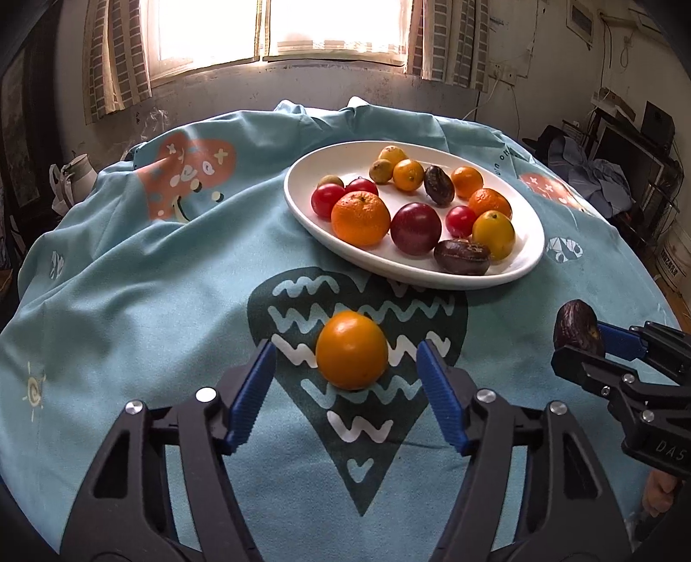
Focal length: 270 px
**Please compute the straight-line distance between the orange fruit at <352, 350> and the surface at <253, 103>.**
41.3 inches

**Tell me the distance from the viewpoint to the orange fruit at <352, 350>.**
4.8 inches

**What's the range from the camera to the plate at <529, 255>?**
7.0 inches

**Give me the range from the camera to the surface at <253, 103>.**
32.5 inches

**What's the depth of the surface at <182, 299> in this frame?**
6.4 inches

